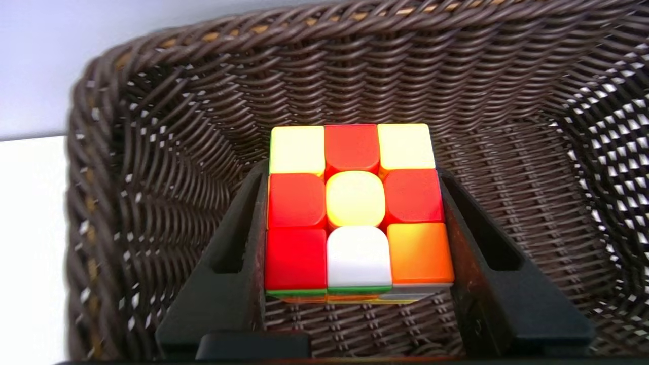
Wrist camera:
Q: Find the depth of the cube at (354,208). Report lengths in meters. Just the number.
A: 0.112
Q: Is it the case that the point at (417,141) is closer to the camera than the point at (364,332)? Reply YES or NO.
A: YES
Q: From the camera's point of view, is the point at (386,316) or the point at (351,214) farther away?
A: point at (386,316)
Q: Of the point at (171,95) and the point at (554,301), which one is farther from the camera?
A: point at (171,95)
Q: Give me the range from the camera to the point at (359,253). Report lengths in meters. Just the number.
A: 0.104
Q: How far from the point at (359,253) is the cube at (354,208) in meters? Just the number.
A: 0.016
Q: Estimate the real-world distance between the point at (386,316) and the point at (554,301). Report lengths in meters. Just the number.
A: 0.132
